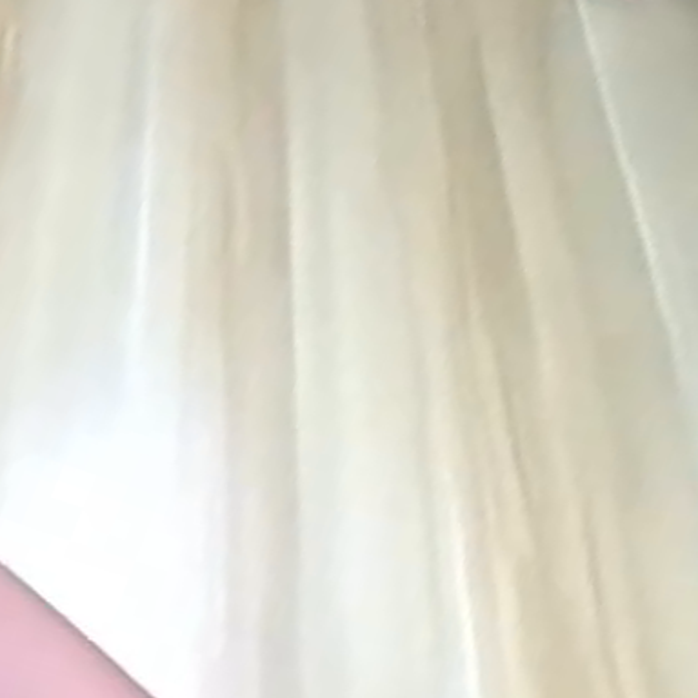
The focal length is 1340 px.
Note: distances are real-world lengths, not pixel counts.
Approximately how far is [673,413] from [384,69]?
1.126 ft

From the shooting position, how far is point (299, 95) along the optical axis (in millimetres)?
969

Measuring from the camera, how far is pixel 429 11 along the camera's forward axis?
3.338ft

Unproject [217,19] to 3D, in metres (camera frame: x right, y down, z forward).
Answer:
(-0.096, -0.239, 0.975)

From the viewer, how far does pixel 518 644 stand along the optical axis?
2.111ft

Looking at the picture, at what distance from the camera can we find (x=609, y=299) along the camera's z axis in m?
0.946

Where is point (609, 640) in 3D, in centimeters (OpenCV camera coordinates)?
(12.4, 14.0, 64.9)

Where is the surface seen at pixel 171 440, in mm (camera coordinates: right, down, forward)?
(-107, 56, 801)

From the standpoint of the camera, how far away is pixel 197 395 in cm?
81.6

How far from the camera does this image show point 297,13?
100.0cm

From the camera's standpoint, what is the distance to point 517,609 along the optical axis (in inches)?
25.82

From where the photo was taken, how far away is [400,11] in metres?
1.019

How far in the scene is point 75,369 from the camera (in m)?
0.825
